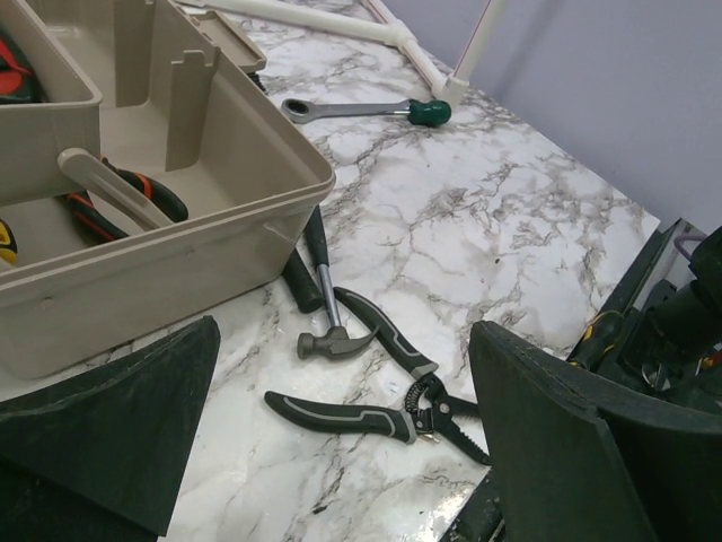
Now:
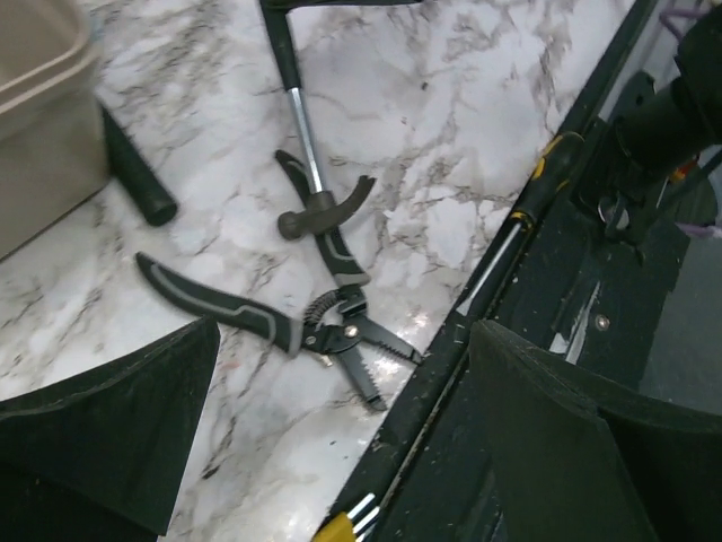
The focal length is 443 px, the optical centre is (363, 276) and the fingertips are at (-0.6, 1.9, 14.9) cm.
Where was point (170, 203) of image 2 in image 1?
[321, 297]
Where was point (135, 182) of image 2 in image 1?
[298, 280]
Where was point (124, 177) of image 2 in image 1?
[289, 277]
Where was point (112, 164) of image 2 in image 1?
[286, 266]
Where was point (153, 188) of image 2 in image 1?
[311, 285]
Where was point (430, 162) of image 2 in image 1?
[502, 312]
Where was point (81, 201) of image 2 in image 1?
[257, 286]
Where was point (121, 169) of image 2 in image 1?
[289, 271]
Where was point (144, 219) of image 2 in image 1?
[297, 307]
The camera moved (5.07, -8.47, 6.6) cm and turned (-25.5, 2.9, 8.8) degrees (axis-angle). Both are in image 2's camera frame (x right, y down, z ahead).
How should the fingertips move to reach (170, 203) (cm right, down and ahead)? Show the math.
Same point in image 1: (321, 297)
Lens distortion: small
Corrected for the turn = (321, 297) rotated by (25.5, -2.9, -8.8) degrees = (281, 99)
Shift in x = 281 - 170 = 111 px
Pixels from centre = 281 - 363 = -82 px
Depth = (focal length × move right - pixels from centre × move ahead) / shift = (443 × 5.07 - (-82) × 6.6) / 111 = (2246.01 - (-541.2)) / 111 = 2787.21 / 111 = 25.1 cm
Right of the camera = (x - centre x) × depth / focal length = (170 - 363) × 25.1 / 443 = -10.9 cm
Down from the camera = (y - centre y) × depth / focal length = (203 - 276) × 25.1 / 443 = -4.1 cm
From the fingertips = (right, down, depth) - fingertips = (-10.9, -4.1, 25.1) - (-0.6, 1.9, 14.9) = (-10.3, -6.0, 10.2) cm
Between the fingers? no
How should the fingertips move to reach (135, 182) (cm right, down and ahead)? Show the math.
Same point in image 1: (298, 280)
Lens distortion: small
Corrected for the turn = (298, 280) rotated by (25.5, -2.9, -8.8) degrees = (252, 83)
Shift in x = 252 - 135 = 117 px
Pixels from centre = 252 - 363 = -111 px
Depth = (focal length × move right - pixels from centre × move ahead) / shift = (443 × 5.07 - (-111) × 6.6) / 117 = (2246.01 - (-732.6)) / 117 = 2978.61 / 117 = 25.5 cm
Right of the camera ≈ -13.3 cm
Down from the camera ≈ -5.5 cm
From the fingertips = (right, down, depth) - fingertips = (-13.3, -5.5, 25.5) - (-0.6, 1.9, 14.9) = (-12.7, -7.4, 10.6) cm
Between the fingers? no
